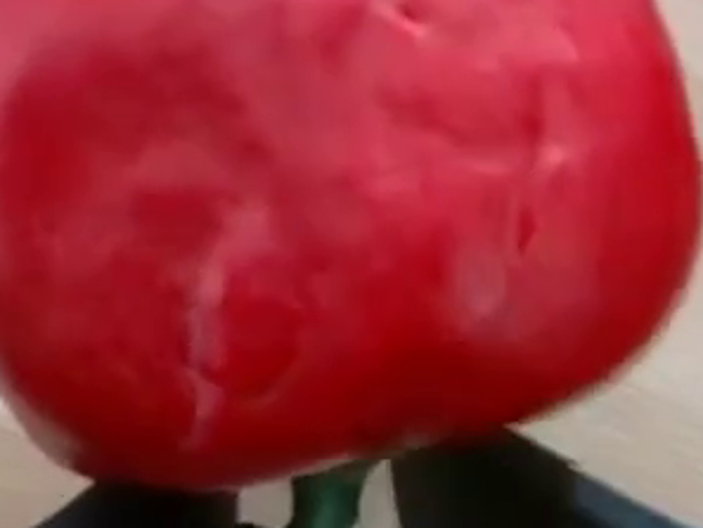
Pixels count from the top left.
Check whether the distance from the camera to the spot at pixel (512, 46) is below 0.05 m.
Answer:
No
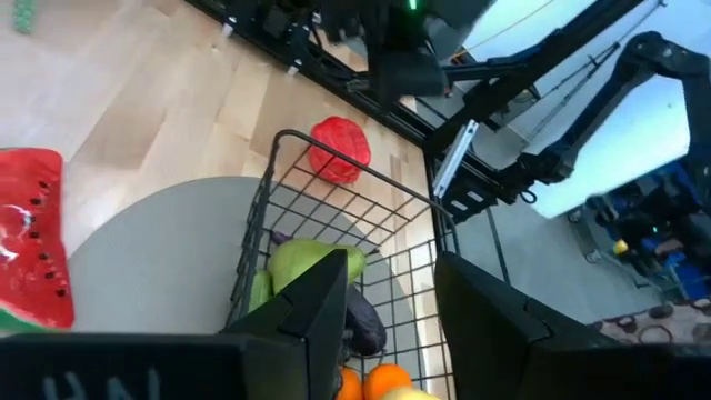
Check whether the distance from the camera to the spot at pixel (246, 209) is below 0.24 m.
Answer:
No
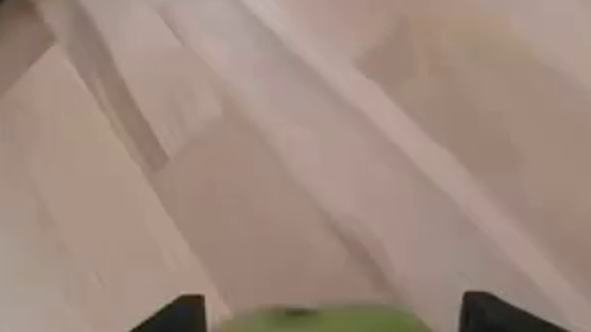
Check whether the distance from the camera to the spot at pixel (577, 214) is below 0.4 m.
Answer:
Yes
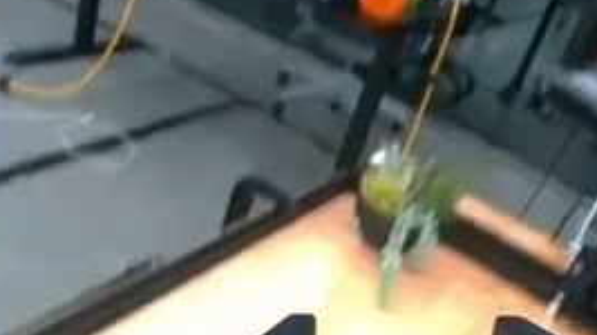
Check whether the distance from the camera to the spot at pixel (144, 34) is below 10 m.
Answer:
Yes
